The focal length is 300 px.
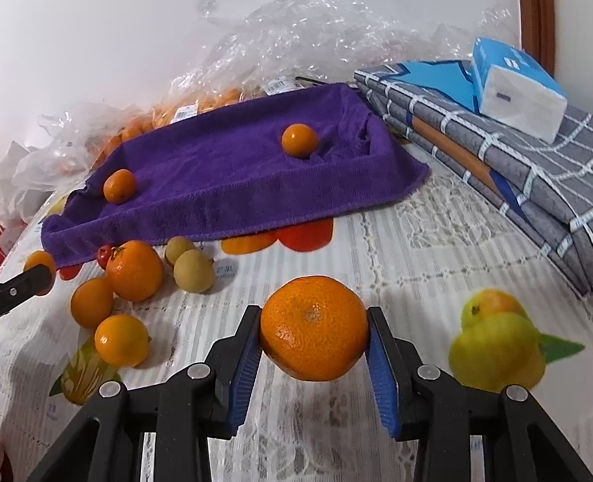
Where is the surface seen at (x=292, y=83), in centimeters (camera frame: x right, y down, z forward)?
(-0.8, -22.0, 38.4)

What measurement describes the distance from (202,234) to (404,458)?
0.633ft

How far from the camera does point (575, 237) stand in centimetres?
11.2

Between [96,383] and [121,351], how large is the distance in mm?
42

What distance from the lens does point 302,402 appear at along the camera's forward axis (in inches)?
4.85

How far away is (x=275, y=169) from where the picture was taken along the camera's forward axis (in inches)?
10.61

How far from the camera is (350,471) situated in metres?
0.095

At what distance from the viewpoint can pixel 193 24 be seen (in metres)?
0.410

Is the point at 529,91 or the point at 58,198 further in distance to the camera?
the point at 58,198

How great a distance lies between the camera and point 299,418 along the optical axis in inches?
4.61

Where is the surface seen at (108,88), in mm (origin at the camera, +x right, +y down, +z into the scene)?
(-393, -310, 478)

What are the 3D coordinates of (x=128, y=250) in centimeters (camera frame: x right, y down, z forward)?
(-11.2, 0.6, 18.0)

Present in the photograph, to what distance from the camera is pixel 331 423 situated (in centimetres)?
11.2

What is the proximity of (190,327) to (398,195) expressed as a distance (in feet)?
0.533

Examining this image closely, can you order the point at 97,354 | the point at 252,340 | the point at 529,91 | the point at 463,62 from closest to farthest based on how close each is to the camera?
1. the point at 252,340
2. the point at 97,354
3. the point at 529,91
4. the point at 463,62

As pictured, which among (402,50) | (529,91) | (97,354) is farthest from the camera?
(402,50)

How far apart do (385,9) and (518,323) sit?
495 millimetres

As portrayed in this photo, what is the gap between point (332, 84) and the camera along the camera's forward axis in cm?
33.8

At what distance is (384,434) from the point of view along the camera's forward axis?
0.103 m

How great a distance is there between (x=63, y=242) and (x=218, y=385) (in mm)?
263

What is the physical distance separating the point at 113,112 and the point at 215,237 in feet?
1.269

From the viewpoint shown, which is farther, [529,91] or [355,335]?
[529,91]

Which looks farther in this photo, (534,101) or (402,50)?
(402,50)
